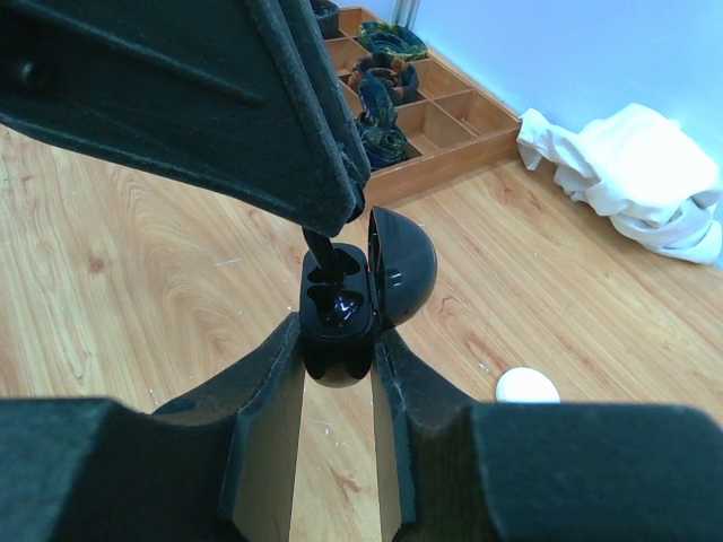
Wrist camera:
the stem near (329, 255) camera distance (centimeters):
12
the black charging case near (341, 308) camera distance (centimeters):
12
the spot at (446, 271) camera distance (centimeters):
43
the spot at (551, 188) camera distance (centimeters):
55
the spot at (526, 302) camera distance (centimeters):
42
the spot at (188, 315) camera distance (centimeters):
35
